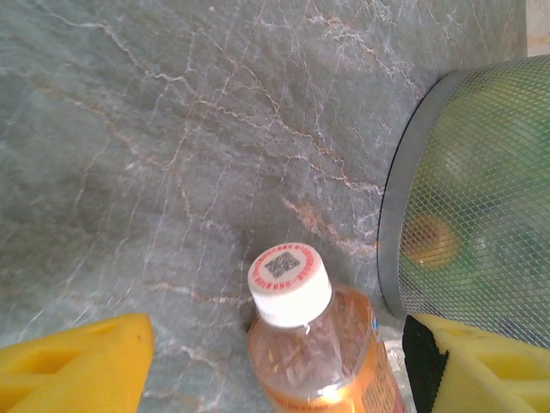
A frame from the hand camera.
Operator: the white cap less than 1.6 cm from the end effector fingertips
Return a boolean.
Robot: false
